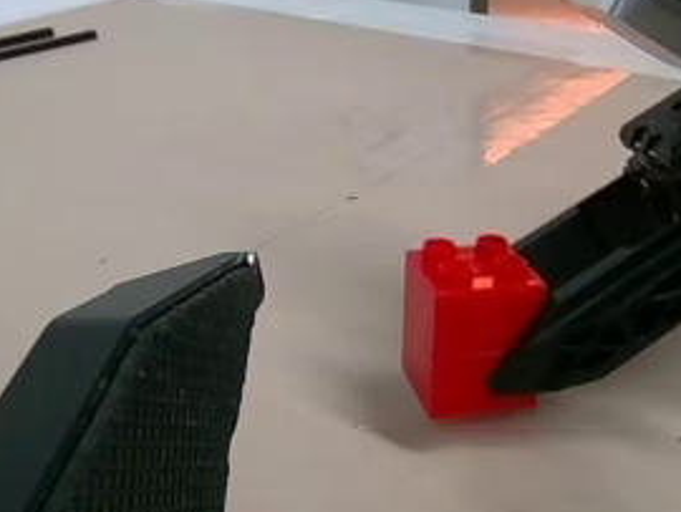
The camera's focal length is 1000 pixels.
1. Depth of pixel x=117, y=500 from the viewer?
7.3 cm
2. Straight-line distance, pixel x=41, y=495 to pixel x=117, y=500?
0.8 cm
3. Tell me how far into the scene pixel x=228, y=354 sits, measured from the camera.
9.7 cm
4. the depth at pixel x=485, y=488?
26.9 cm
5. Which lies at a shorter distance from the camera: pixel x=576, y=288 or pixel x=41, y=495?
pixel x=41, y=495
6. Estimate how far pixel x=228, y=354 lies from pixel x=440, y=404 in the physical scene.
18.4 cm
